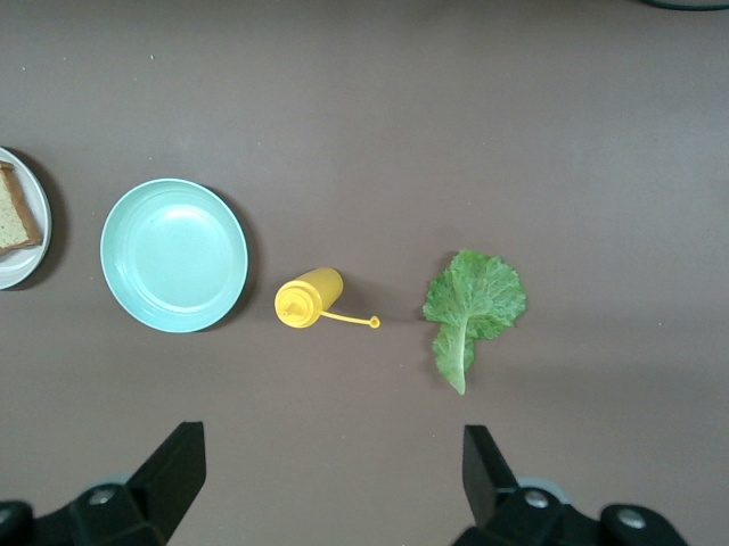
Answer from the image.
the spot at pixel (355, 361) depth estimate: 58.3cm
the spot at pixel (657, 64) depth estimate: 50.0cm
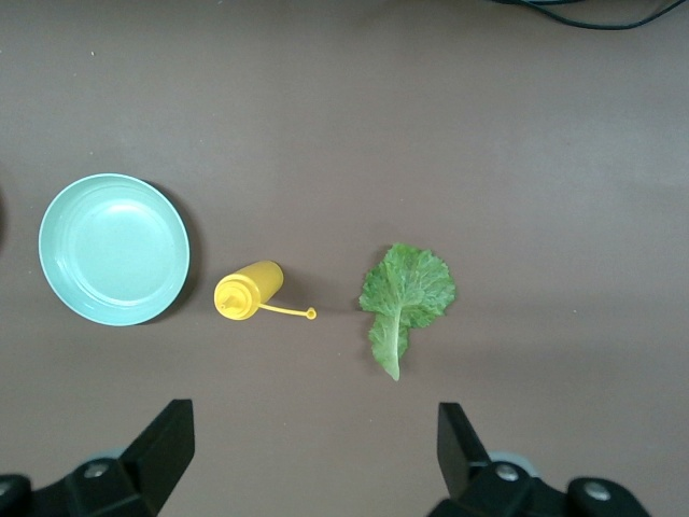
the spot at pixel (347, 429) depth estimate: 58.6cm
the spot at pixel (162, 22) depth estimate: 52.6cm
